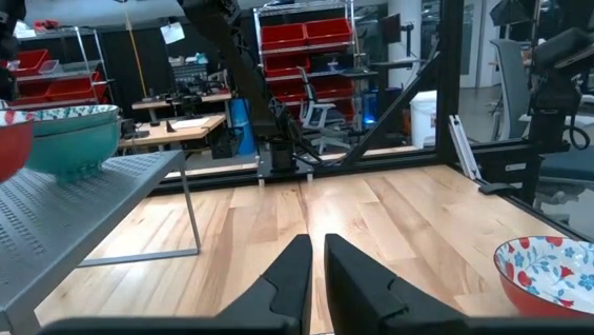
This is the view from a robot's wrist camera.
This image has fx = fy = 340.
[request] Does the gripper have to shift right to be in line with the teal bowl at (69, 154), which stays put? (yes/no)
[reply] no
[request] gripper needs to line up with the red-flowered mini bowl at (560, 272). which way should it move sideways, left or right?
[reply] right
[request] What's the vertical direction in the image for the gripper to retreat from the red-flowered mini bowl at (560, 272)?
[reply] up
